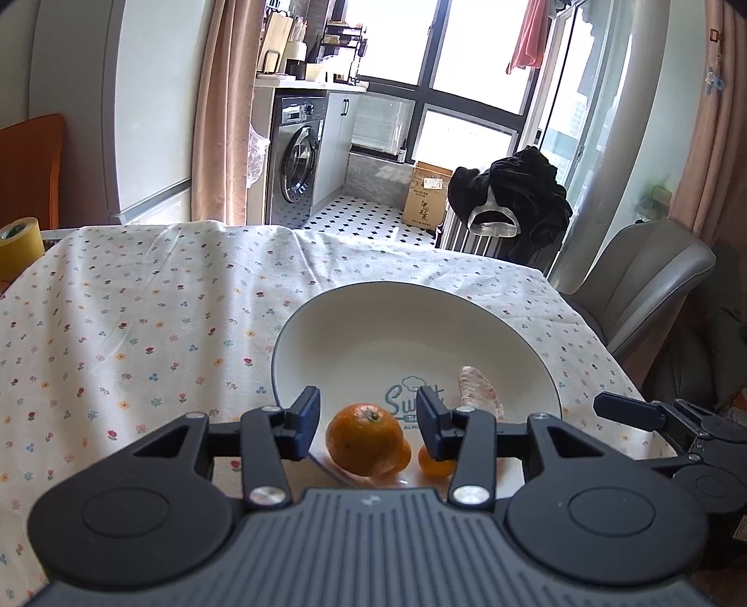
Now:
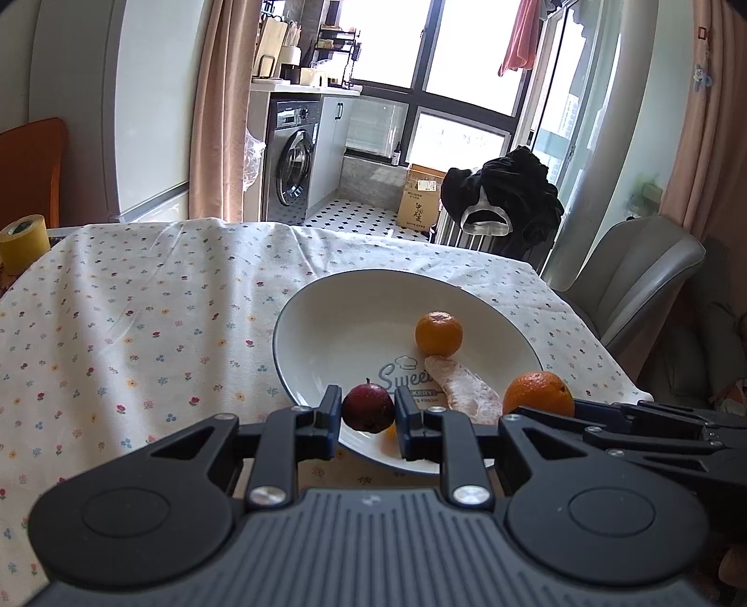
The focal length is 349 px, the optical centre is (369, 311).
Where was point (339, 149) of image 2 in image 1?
[344, 145]
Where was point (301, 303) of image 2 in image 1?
[305, 319]
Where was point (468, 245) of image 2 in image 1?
[475, 246]
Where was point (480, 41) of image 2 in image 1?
[488, 39]
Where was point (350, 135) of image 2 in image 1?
[356, 132]
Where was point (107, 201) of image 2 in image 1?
[107, 199]
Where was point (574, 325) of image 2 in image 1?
[586, 338]
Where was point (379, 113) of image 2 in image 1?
[385, 110]
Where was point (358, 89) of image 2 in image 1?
[365, 85]
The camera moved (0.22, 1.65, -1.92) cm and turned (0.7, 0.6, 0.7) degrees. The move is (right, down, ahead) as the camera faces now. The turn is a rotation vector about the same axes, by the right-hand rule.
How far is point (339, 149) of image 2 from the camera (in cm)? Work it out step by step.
In image 1: (344, 145)
Lens distortion: too large to triangulate
Depth: about 243.7 cm
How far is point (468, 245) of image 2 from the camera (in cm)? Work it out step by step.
In image 1: (475, 246)
Lens distortion: small
Without the rotation = (475, 246) rotated by (-0.7, -0.6, -0.7) degrees = (470, 249)
Parallax in y = 249 - 245 = 4 px, too small to triangulate
Depth: about 125.9 cm
